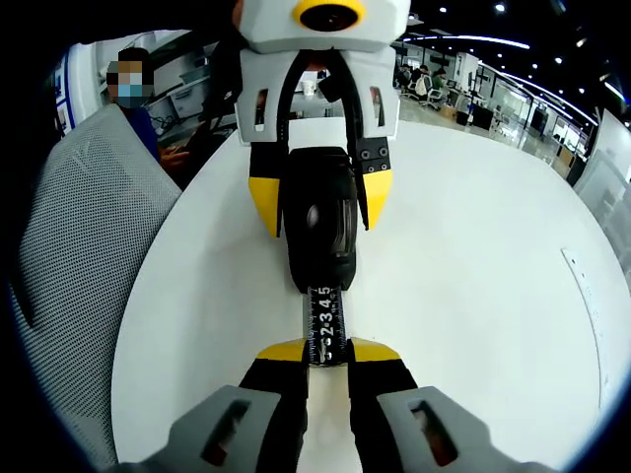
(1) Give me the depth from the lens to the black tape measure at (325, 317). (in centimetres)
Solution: 12.2 centimetres
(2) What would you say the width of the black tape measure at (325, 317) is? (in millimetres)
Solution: 22 millimetres
